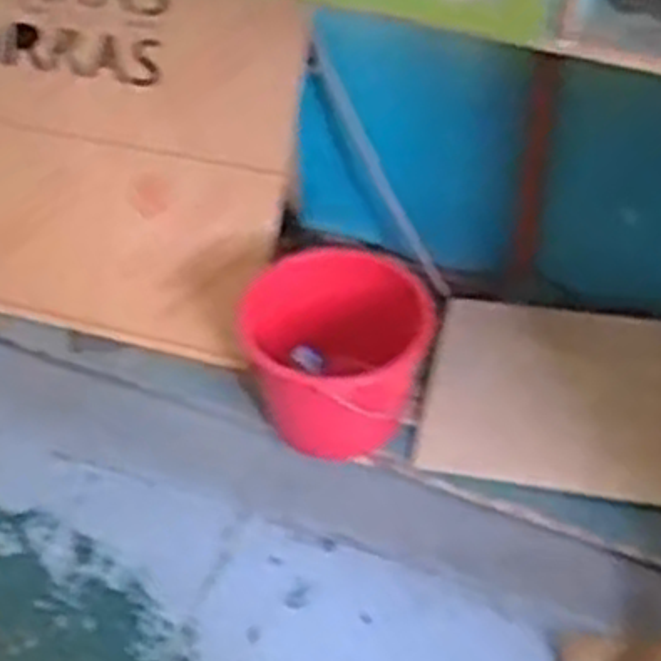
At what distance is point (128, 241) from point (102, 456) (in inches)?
14.13

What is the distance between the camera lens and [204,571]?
5.532 ft

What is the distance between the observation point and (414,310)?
1.735 meters

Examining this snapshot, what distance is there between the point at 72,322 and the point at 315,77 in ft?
1.915

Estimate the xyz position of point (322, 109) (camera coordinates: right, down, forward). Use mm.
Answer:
(-14, -361, 1889)

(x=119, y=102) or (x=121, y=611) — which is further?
(x=119, y=102)

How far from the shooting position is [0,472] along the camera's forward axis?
180.4 centimetres

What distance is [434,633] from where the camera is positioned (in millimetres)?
1629

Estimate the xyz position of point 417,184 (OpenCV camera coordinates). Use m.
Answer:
(0.142, -0.238, 1.901)

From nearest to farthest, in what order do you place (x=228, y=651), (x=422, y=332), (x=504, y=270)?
(x=228, y=651) → (x=422, y=332) → (x=504, y=270)

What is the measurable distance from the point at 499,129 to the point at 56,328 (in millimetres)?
817

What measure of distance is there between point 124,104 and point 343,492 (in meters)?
0.755

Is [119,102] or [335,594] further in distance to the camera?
[119,102]

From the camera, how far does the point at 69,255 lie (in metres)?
1.938

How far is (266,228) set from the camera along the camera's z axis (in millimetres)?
1813

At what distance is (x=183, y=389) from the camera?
1.883 m

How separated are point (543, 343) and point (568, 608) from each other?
401mm

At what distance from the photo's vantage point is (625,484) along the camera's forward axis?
1747 millimetres

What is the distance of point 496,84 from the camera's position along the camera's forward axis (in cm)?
170.8

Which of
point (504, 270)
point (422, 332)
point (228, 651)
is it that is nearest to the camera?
point (228, 651)

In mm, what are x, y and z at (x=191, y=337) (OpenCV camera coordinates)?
(-230, 11, 1896)

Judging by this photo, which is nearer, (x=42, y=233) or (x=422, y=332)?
(x=422, y=332)

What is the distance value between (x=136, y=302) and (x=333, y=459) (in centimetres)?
44.7
